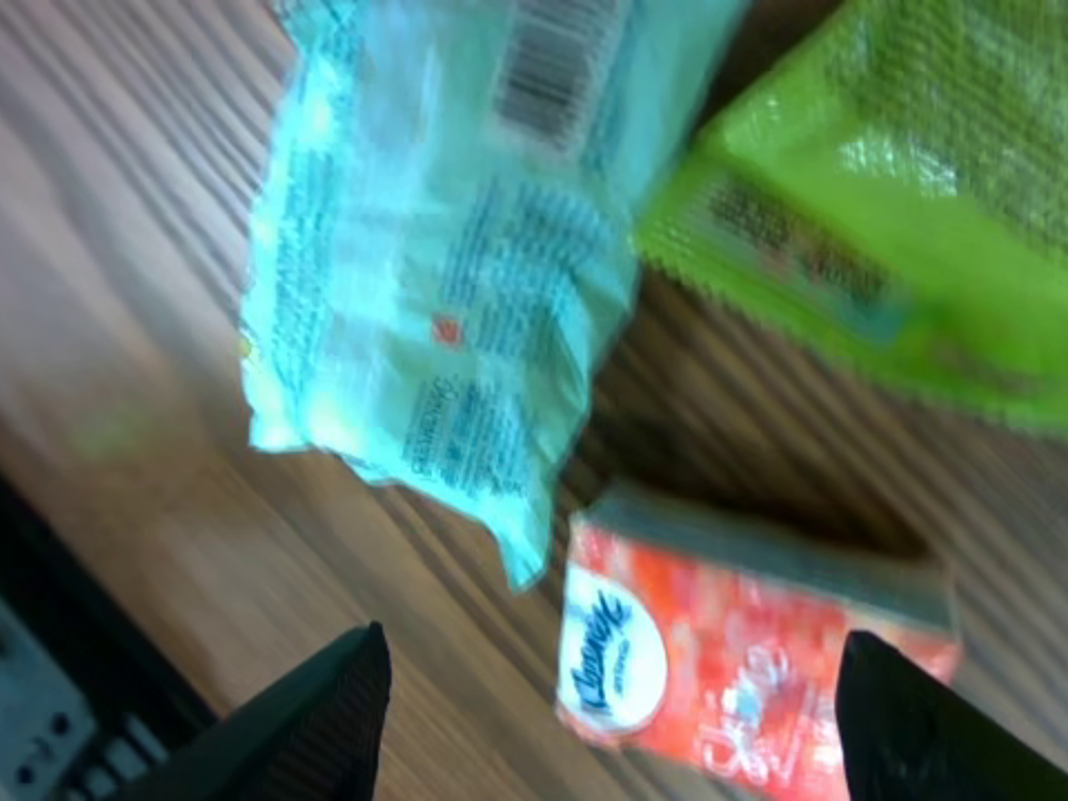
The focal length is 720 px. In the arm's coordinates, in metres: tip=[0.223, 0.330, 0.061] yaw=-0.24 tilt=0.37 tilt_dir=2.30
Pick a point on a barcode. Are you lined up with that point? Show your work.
Barcode: at (557, 101)
Where the gripper would land: (700, 503)
Error right in the picture ≈ -0.022 m
Error up in the picture ≈ 0.076 m
Picture right, in the arm's axes = (cos(yaw), sin(yaw)) = (cos(-0.24), sin(-0.24)) = (0.971, -0.238)
Picture up, in the arm's axes = (-sin(yaw), cos(yaw)) = (0.238, 0.971)
Move = error right · picture right + error up · picture up = -0.022 · (0.971, -0.238) + 0.076 · (0.238, 0.971) = (-0.003, 0.079) m
Goal = tip + move = (0.223, 0.330) + (-0.003, 0.079) = (0.220, 0.409) m
Distance to move = √((-0.003)² + 0.079²) = 0.079 m
Lined up (within 0.02 m)? 0.079 ≥ 0.02, so no
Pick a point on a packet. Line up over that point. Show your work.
Packet: at (481, 119)
Where the gripper would land: (700, 503)
Error right in the picture ≈ -0.035 m
Error up in the picture ≈ 0.074 m
Picture right, in the arm's axes = (cos(yaw), sin(yaw)) = (cos(-0.24), sin(-0.24)) = (0.971, -0.238)
Picture up, in the arm's axes = (-sin(yaw), cos(yaw)) = (0.238, 0.971)
Move = error right · picture right + error up · picture up = -0.035 · (0.971, -0.238) + 0.074 · (0.238, 0.971) = (-0.016, 0.080) m
Goal = tip + move = (0.223, 0.330) + (-0.016, 0.080) = (0.207, 0.410) m
Distance to move = √((-0.016)² + 0.080²) = 0.082 m
Lined up before moving (within 0.02 m)? 0.082 ≥ 0.02, so no
